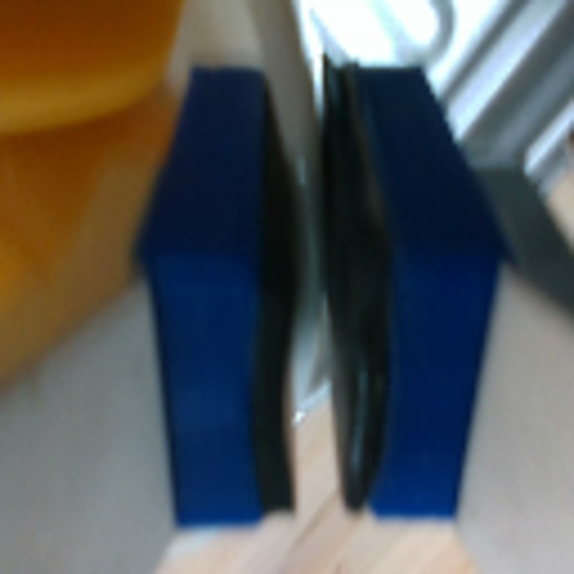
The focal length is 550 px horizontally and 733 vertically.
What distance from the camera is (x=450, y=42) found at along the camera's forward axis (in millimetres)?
222

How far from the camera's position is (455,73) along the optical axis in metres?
0.23

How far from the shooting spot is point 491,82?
231 mm

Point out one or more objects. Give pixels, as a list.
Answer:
- yellow food (78, 91)
